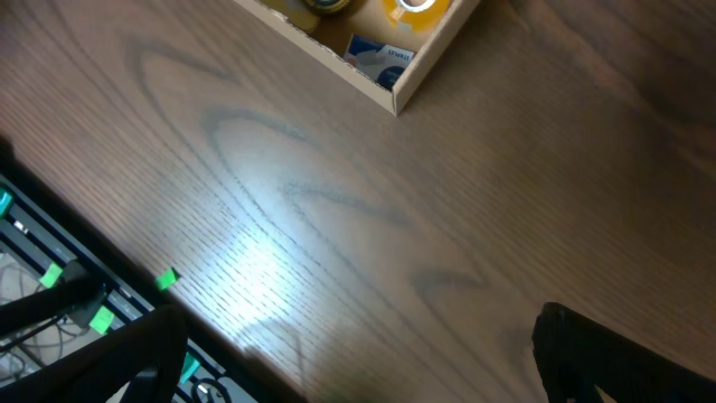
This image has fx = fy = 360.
Which side would I find the yellow tape roll @ (411, 20) on relative to my fingers, left or right?
(A) left
(B) right
B
wrist cam: the yellow tape roll @ (411, 20) above or below the jaws' center line, how far
(A) 8 cm down
(B) 8 cm up
B
Ignoring left-right and up-down, how far ahead of the fingers along the gripper's axis is the yellow tape roll @ (411, 20)?
(A) 7 cm
(B) 24 cm
(C) 13 cm
B
